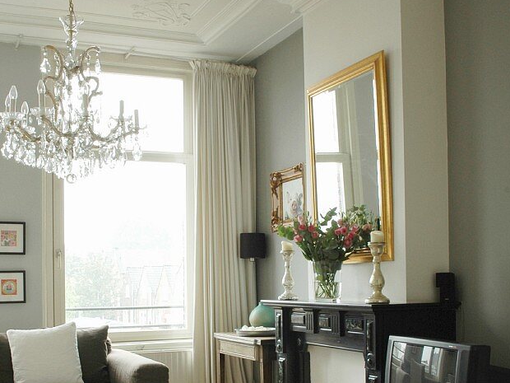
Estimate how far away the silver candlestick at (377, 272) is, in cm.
379.3
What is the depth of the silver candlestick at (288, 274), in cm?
489.5
